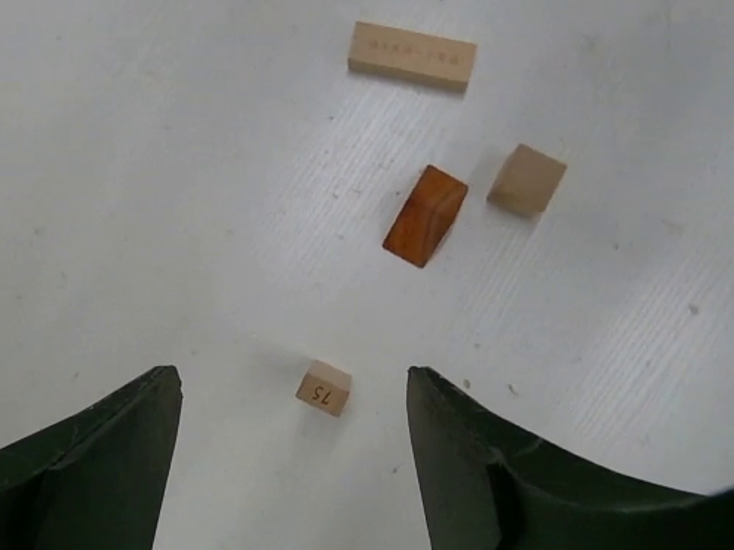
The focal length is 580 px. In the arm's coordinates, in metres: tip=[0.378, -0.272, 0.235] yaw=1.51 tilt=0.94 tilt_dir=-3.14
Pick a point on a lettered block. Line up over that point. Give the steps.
Lettered block: at (325, 387)
Going straight down, the gripper lands at: (333, 356)
Error right in the image ~ 0.000 m
Error up in the image ~ -0.014 m
Image right, in the arm's axes = (cos(yaw), sin(yaw)) = (cos(1.51), sin(1.51)) = (0.061, 0.998)
Image up, in the arm's axes = (-sin(yaw), cos(yaw)) = (-0.998, 0.061)
Move = error right * image right + error up * image up = 0.000 * (0.061, 0.998) + (-0.014) * (-0.998, 0.061) = (0.014, -0.001) m
Goal = tip + move = (0.378, -0.272) + (0.014, -0.001) = (0.392, -0.273) m
Length of the move = sqrt(0.014**2 + (-0.001)**2) = 0.014 m
Lined up to begin with (within 0.02 m)? 0.014 < 0.02, so yes
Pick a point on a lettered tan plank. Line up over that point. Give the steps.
Lettered tan plank: at (433, 61)
Going straight down, the gripper lands at: (333, 356)
Error right in the image ~ 0.063 m
Error up in the image ~ 0.178 m
Image right, in the arm's axes = (cos(yaw), sin(yaw)) = (cos(1.51), sin(1.51)) = (0.061, 0.998)
Image up, in the arm's axes = (-sin(yaw), cos(yaw)) = (-0.998, 0.061)
Move = error right * image right + error up * image up = 0.063 * (0.061, 0.998) + 0.178 * (-0.998, 0.061) = (-0.174, 0.074) m
Goal = tip + move = (0.378, -0.272) + (-0.174, 0.074) = (0.204, -0.198) m
Length of the move = sqrt((-0.174)**2 + 0.074**2) = 0.189 m
Lined up to begin with (within 0.02 m)? 0.189 >= 0.02, so no
